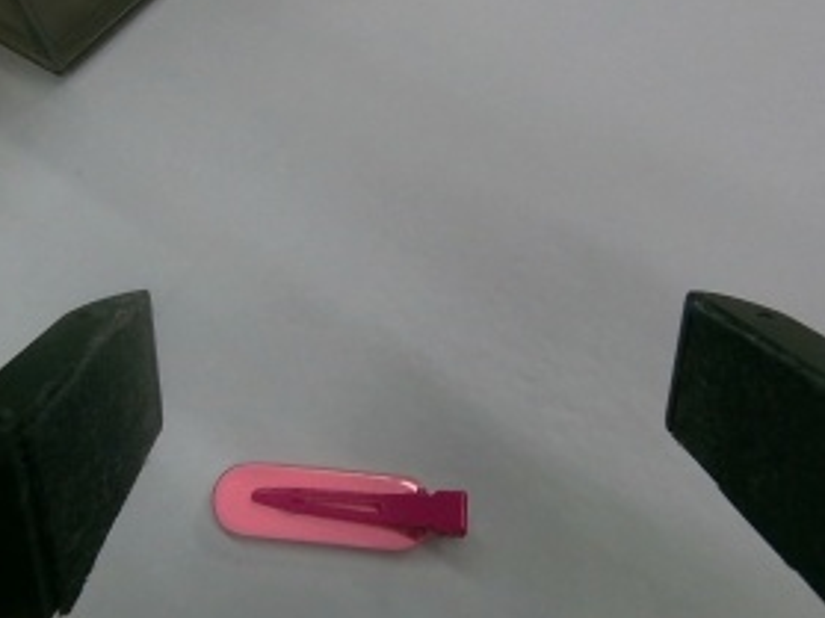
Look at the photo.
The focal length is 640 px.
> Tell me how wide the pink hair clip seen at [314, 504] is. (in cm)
1.5 cm
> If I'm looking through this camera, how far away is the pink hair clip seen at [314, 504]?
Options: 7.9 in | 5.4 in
5.4 in
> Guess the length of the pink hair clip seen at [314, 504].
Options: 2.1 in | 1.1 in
2.1 in
